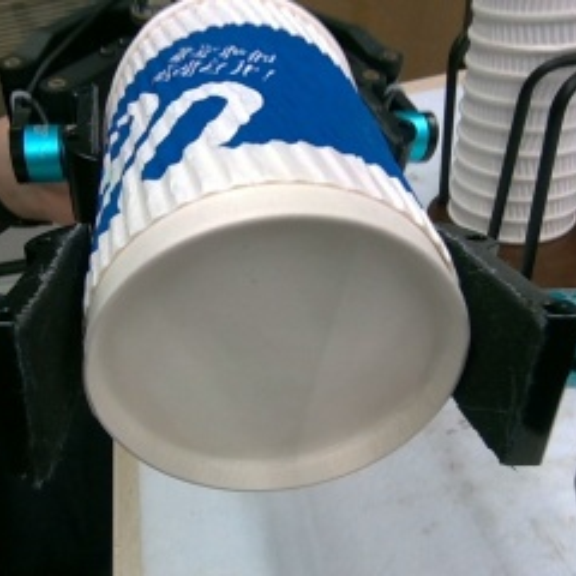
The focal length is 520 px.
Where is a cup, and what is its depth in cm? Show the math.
Position in the image: (274, 342)
Opposite edges: (94, 244), (442, 244)
Apparent size = 442 − 94 = 348 px
Physical size ≈ 5.1 cm
Depth = focal length × physical size ÷ apparent size = 520 × 5.1 ÷ 348 = 7.6 cm
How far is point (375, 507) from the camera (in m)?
0.23
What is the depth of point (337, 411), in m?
0.09
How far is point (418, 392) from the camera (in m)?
0.09
